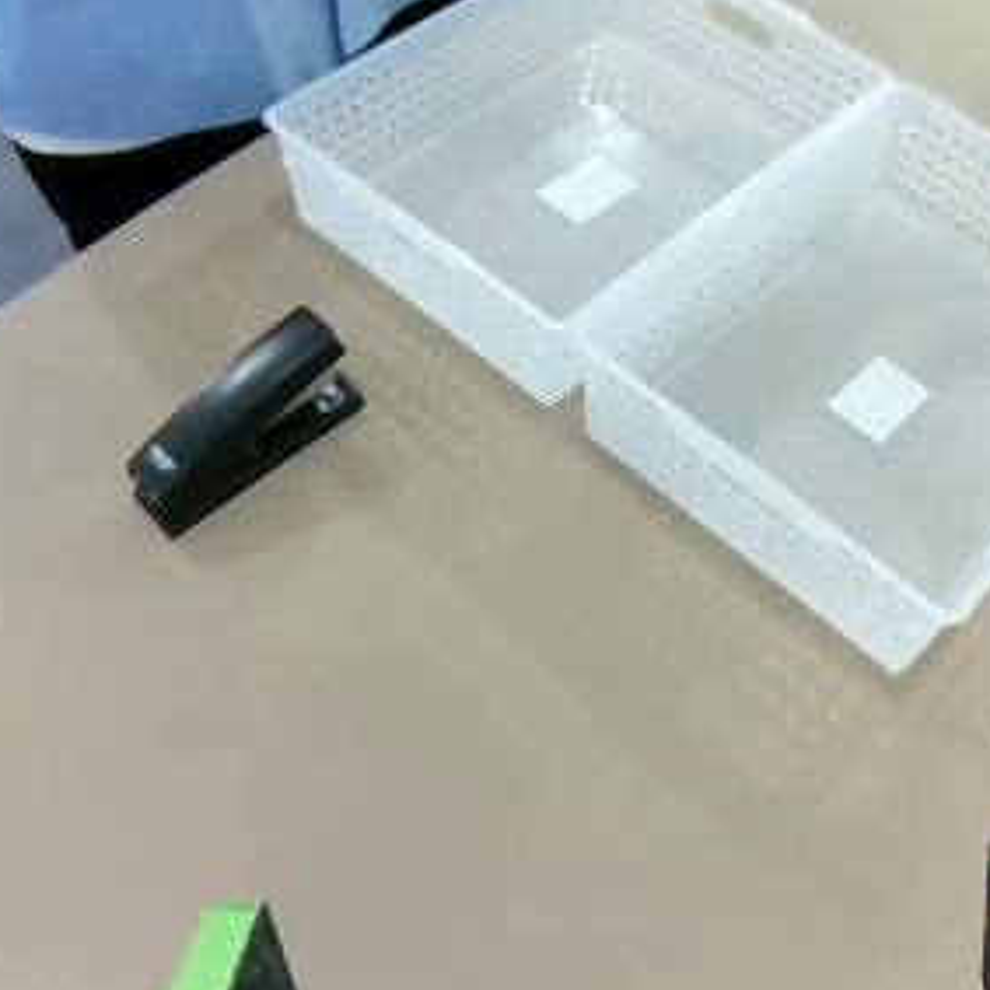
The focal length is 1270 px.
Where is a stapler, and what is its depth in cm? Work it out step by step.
Pixel: (243, 421)
Opposite edges: (132, 498), (340, 349)
Apparent size = sqrt((340 - 132)^2 + (498 - 349)^2) = 256 px
Actual size: about 11.7 cm
Distance = focal length * actual size / apparent size = 1270 * 11.7 / 256 = 58.0 cm
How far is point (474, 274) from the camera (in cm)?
58.3
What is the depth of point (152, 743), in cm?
52.5
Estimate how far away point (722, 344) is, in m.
0.66
